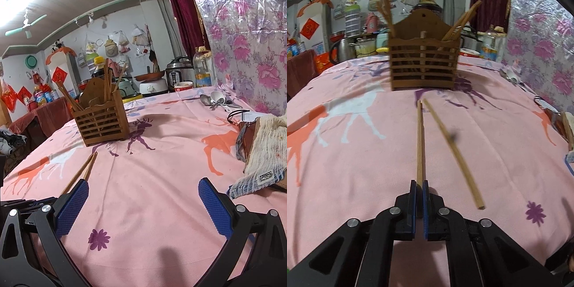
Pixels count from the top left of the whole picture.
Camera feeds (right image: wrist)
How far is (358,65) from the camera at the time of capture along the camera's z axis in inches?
17.91

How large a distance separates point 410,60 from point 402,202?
0.255 m

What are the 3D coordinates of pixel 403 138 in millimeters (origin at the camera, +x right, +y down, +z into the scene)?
(-35, -7, 171)

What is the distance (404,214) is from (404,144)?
100 millimetres

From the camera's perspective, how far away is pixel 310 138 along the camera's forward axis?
0.505 ft

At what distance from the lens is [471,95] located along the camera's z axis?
27.7 centimetres

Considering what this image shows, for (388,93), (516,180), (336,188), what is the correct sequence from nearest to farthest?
(336,188) → (516,180) → (388,93)

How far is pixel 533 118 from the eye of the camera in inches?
9.77

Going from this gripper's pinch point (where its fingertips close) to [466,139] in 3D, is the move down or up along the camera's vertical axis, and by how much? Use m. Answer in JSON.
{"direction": "up", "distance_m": 0.046}

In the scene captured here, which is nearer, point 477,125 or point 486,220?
point 486,220

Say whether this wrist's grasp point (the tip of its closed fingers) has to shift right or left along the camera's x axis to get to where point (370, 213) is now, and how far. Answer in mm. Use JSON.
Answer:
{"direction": "left", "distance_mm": 42}

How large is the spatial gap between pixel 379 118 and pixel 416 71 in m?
0.135

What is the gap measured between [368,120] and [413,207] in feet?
0.525

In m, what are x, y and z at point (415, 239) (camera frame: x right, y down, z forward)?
(-0.011, 0.078, 0.090)

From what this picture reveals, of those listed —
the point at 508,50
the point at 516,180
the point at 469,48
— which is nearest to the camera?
the point at 516,180

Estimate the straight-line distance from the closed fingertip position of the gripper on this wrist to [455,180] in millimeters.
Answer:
38

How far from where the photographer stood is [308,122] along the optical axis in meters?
0.180

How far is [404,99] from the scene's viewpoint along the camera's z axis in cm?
24.0

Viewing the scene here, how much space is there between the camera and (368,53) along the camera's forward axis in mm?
699

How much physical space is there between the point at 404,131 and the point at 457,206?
0.116m

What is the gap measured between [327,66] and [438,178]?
2.168m

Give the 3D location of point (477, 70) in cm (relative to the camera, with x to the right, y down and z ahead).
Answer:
(20.0, -30.1, 47.6)

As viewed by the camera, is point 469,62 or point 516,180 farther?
point 469,62

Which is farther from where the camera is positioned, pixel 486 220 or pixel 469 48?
pixel 469 48

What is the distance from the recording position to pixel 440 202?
0.088 metres

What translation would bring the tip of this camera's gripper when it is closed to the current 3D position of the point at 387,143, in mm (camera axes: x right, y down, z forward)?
(-42, -41, 34)

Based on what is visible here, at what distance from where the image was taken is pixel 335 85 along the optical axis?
30.0 centimetres
